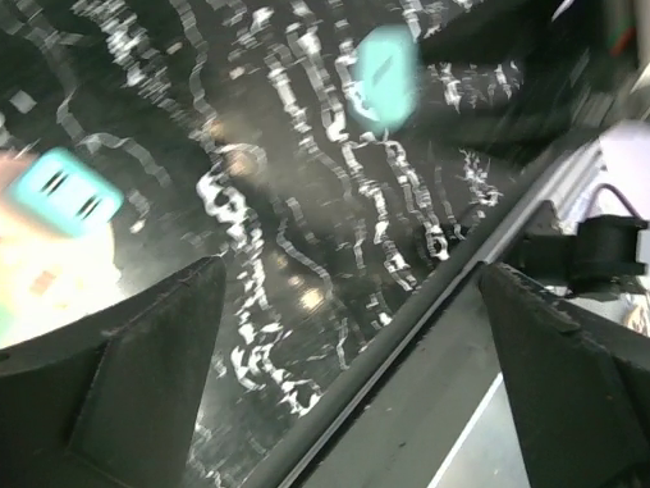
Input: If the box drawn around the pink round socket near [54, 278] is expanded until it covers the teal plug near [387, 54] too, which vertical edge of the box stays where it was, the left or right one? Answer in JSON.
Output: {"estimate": "left"}
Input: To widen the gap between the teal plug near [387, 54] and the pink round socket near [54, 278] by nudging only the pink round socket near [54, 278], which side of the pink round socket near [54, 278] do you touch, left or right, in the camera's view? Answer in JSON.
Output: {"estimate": "right"}
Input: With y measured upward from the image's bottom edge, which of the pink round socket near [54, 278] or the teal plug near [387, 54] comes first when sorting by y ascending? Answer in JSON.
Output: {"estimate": "the pink round socket"}
